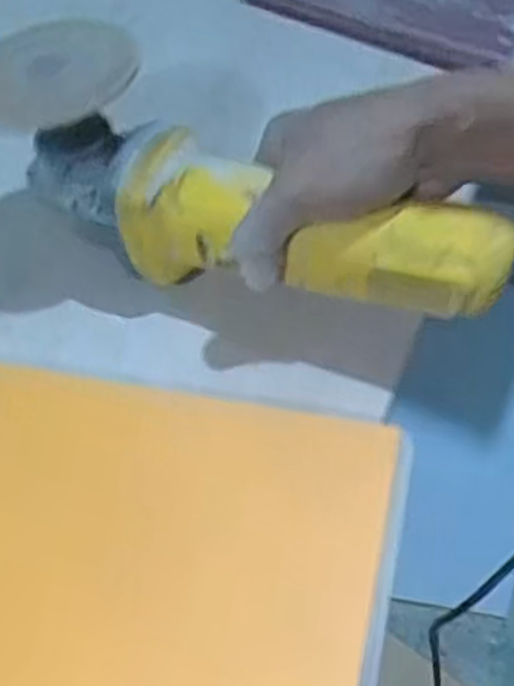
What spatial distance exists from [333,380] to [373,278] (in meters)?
0.069

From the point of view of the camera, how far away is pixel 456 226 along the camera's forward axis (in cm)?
39.3

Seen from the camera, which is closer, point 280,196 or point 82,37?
point 280,196

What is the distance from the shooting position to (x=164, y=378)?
0.466m

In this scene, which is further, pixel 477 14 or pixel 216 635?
pixel 477 14

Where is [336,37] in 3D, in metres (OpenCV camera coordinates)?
(0.056, -0.212, 0.615)

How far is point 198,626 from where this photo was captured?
0.450m

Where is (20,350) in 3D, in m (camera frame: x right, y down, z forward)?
(-0.130, 0.005, 0.475)

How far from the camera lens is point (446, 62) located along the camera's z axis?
0.585 m

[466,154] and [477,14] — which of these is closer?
[466,154]

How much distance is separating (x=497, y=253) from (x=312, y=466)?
0.140 m

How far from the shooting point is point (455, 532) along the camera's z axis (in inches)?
43.25

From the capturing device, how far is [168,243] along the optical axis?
17.83 inches

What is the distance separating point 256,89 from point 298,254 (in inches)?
9.54

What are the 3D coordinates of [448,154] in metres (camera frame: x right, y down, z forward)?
(0.084, -0.082, 0.379)

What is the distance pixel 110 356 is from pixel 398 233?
174 mm

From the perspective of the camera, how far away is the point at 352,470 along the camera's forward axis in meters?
0.433

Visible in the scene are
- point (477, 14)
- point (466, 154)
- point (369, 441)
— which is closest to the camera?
point (466, 154)

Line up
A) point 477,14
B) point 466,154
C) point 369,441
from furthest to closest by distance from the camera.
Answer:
1. point 477,14
2. point 369,441
3. point 466,154

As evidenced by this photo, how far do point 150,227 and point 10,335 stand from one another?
0.104 m

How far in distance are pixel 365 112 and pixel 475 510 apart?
80.3cm

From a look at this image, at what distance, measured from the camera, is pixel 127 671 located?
0.444 m

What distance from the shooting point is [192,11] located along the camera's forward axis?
24.43 inches
